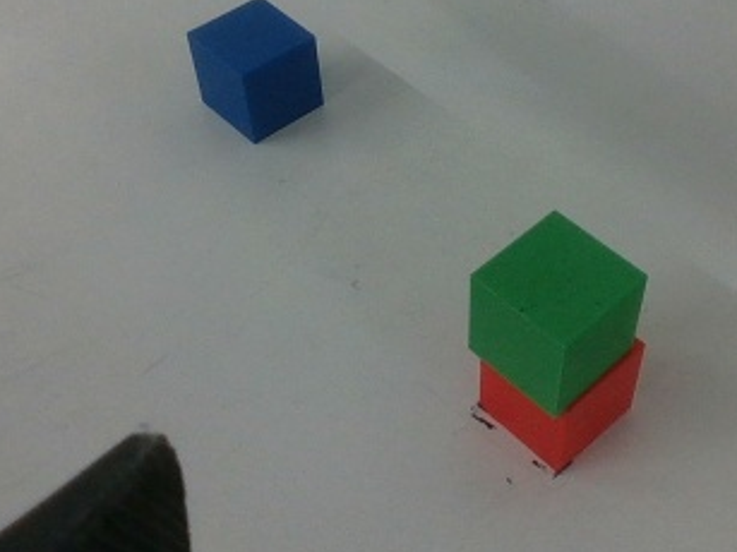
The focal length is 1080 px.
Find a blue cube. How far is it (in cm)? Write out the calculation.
Pixel: (255, 49)
Endpoints: (231, 13), (286, 123)
Size in the image = √((286 - 231)² + (123 - 13)²) = 123 px
Physical size ≈ 6.7 cm
Depth = focal length · physical size / size in the image = 1080 · 6.7 / 123 = 58.8 cm
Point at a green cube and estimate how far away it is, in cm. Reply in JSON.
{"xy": [560, 289], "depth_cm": 41.9}
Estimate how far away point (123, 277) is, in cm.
54.7
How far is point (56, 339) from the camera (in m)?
0.521
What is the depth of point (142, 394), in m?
0.501
